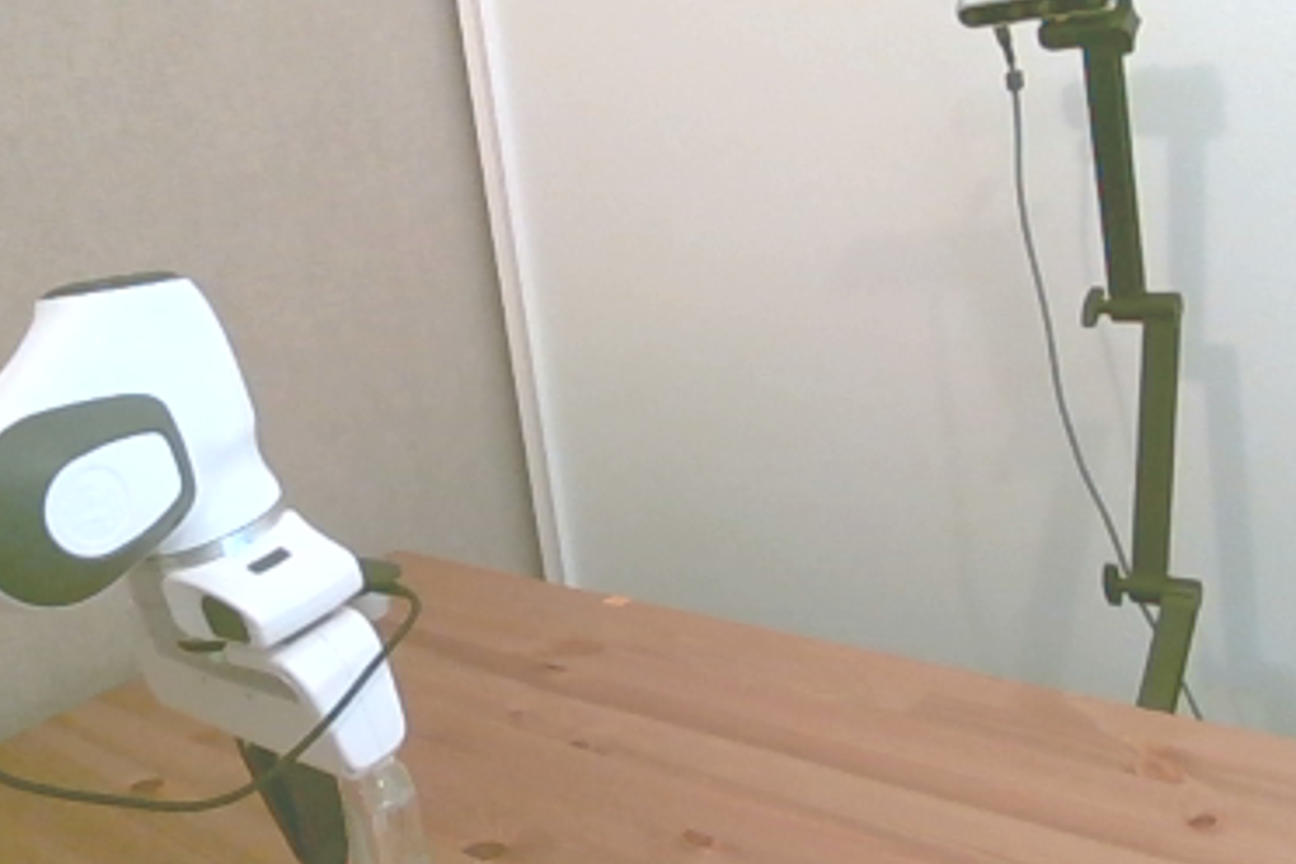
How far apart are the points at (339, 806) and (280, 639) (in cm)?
14.5
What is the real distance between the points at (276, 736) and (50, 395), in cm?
21.5
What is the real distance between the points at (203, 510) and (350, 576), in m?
0.077
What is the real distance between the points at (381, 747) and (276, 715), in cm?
6.2
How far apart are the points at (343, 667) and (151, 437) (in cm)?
14.1
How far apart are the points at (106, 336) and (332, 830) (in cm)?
29.7
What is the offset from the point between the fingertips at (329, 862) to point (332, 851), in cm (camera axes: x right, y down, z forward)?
0.7, -1.4, -2.5
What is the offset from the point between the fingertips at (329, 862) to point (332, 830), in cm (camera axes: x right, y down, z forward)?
0.7, -2.6, -2.8
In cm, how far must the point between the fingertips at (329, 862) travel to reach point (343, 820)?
4.1
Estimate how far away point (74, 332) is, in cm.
62.4
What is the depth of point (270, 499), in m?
0.691
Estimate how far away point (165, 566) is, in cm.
66.8
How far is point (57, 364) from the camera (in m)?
0.613
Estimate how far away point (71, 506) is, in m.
0.584
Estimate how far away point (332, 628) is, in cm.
66.3
